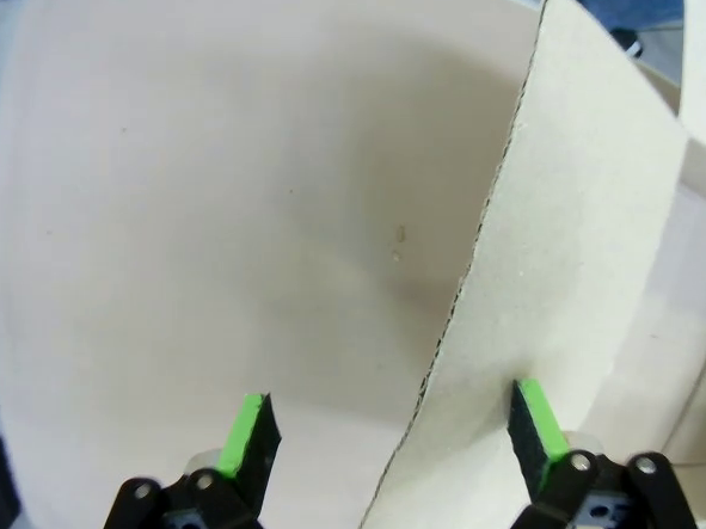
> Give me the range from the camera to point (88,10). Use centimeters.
It's 22.3 cm away.
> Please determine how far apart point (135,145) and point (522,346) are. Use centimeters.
It comes to 25.0 cm.
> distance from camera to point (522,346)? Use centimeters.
Somewhere near 13.4 cm.
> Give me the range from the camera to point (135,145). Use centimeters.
Roughly 24.8 cm.
